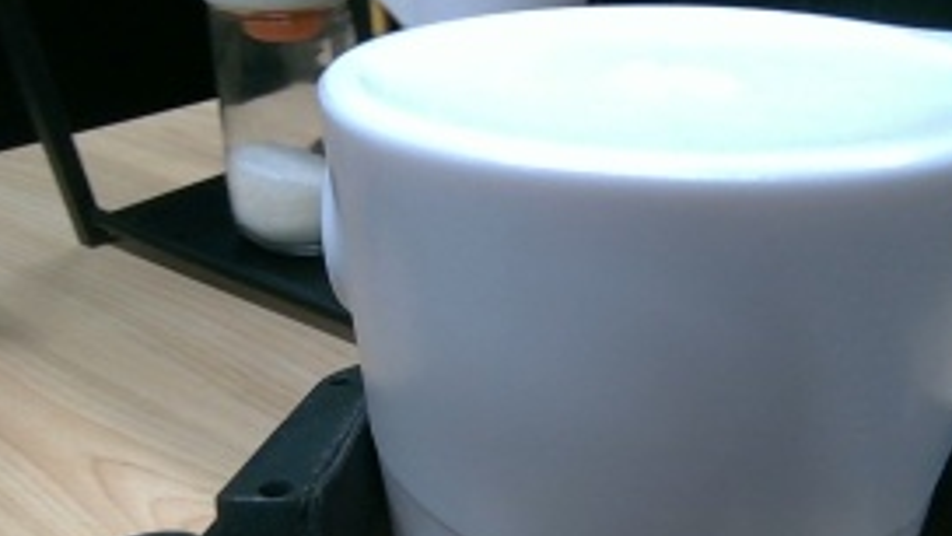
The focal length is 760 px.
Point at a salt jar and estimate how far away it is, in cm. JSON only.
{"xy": [278, 47], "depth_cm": 28.4}
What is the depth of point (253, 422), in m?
0.250
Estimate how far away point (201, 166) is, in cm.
45.0
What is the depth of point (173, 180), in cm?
43.1
